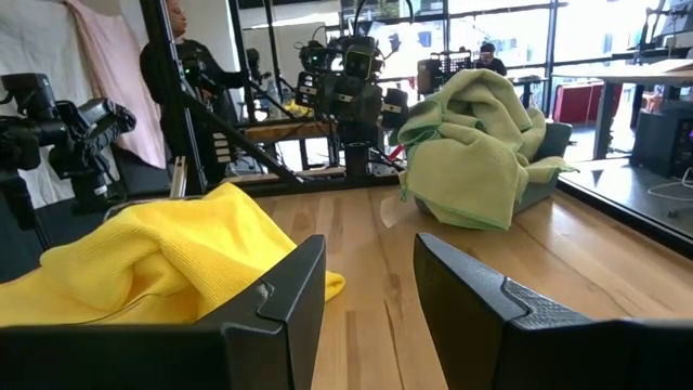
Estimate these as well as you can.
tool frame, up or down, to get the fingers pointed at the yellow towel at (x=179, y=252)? down
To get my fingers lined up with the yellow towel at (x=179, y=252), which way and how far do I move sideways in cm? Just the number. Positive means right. -13.9
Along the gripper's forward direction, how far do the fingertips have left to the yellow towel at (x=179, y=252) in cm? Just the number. 14.0
